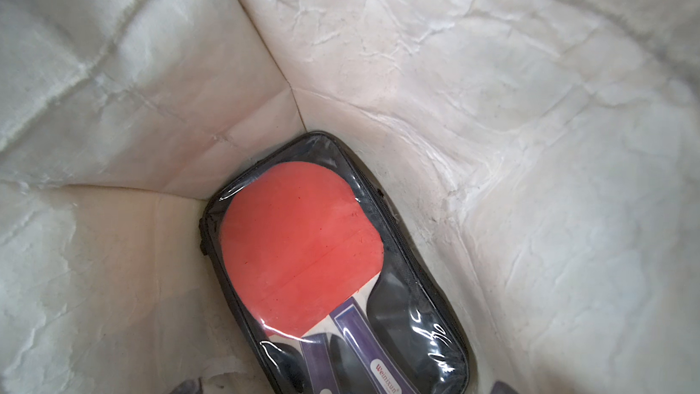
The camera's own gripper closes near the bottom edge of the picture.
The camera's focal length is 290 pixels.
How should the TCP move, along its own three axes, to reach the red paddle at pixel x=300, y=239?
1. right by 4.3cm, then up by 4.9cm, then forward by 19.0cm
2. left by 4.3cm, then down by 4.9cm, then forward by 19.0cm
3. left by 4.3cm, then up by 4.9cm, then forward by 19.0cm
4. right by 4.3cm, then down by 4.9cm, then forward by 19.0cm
2.
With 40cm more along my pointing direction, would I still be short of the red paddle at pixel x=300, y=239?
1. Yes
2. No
2.
